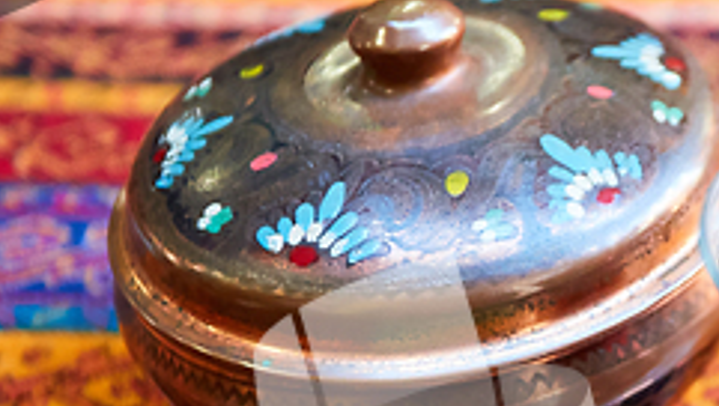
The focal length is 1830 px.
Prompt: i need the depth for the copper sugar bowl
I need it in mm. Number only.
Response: 309

